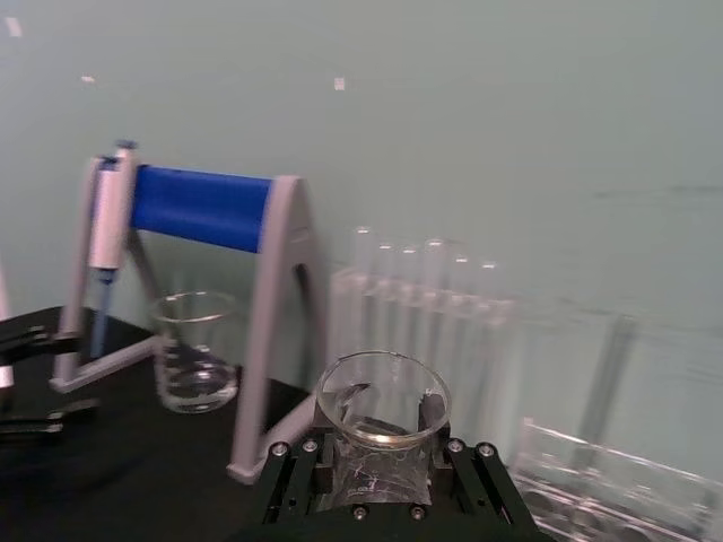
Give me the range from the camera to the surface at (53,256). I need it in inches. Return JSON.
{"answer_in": 31}

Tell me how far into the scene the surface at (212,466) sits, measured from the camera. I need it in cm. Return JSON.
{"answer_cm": 42}

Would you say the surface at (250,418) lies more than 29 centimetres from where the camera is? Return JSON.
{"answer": true}

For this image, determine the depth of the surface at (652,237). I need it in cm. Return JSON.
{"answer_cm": 34}

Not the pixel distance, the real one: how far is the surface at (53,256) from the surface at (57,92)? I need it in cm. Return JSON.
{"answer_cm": 29}

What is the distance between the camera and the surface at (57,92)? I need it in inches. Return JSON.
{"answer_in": 26}

